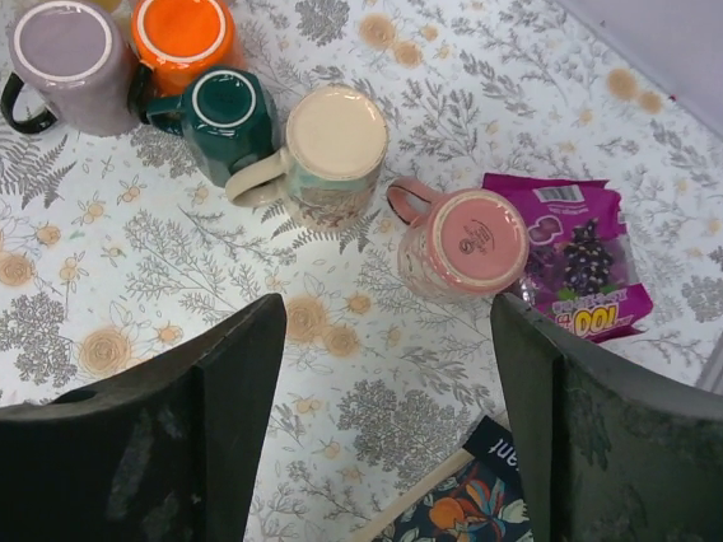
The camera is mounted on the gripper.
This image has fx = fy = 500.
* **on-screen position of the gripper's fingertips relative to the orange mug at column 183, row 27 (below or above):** below
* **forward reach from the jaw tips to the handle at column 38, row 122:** 28.4 centimetres
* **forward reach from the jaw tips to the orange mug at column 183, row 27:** 32.3 centimetres
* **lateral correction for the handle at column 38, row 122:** left
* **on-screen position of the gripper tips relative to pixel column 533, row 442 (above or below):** above
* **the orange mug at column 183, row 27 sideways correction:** 17.0 centimetres left
